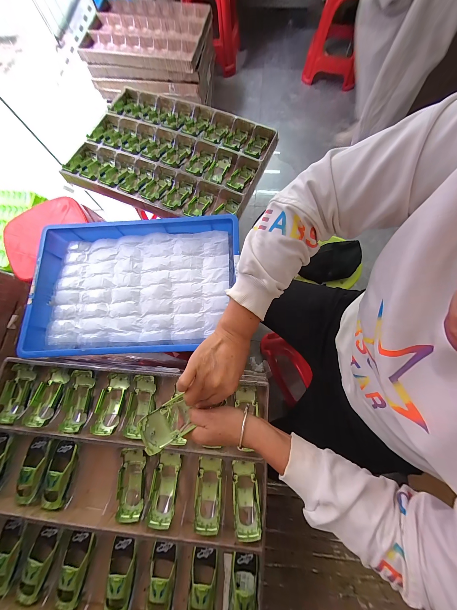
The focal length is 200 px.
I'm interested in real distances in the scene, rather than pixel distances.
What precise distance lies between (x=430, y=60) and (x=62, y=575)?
177.7cm

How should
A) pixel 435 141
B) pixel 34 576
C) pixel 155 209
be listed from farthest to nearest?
pixel 155 209 → pixel 34 576 → pixel 435 141

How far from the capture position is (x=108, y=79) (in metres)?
1.316

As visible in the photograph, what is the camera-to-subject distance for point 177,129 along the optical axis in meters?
0.762

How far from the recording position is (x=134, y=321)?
54.0 centimetres

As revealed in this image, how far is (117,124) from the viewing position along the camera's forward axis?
81.2cm

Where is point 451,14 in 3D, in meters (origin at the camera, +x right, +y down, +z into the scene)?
(0.682, -0.887, 0.616)

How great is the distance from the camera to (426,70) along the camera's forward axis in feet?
2.452

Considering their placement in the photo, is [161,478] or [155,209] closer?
[161,478]

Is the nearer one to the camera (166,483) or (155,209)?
(166,483)

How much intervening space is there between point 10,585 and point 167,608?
32.2 cm

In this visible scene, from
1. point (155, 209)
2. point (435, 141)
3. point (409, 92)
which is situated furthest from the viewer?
point (409, 92)

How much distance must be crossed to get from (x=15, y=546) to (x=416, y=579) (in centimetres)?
69.9

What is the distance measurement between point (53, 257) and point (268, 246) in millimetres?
653

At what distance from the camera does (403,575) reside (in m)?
0.200

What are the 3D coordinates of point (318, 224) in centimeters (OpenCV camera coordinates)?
(11.1, -10.0, 25.0)

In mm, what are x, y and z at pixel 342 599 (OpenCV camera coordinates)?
(266, 684, 469)

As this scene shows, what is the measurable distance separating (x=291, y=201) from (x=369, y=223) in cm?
9.2

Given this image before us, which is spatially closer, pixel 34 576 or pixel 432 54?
pixel 34 576

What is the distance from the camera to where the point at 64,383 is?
0.499 metres

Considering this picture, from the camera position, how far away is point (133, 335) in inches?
20.97

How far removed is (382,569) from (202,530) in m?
0.333

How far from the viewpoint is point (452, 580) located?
0.170 metres
